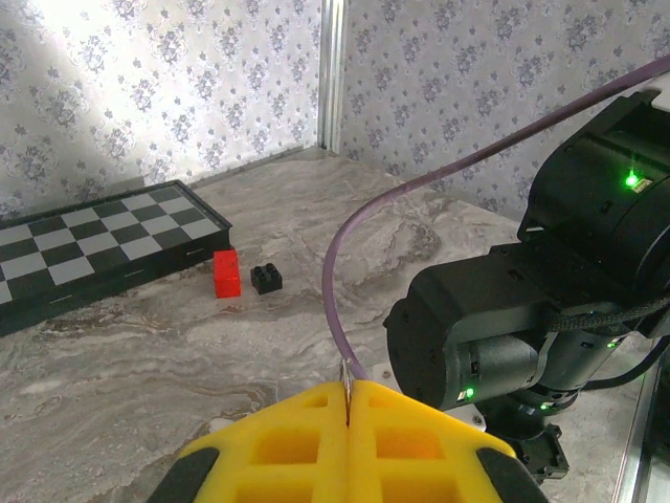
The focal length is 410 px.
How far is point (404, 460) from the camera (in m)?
0.061
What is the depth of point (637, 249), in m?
0.168
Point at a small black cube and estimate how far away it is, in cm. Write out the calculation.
Location: (266, 278)
Opposite edges: (251, 282), (281, 275)
Size in the image = √((281 - 251)² + (282 - 275)²) = 31 px
Real size ≈ 3.8 cm
Distance from the camera = focal length × real size / size in the image = 410 × 3.8 / 31 = 50.3 cm
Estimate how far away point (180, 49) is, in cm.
66.0
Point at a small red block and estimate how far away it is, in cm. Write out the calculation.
Location: (226, 264)
Opposite edges: (213, 274), (239, 272)
Size in the image = √((239 - 213)² + (274 - 272)²) = 26 px
Real size ≈ 3.1 cm
Distance from the camera = focal length × real size / size in the image = 410 × 3.1 / 26 = 48.9 cm
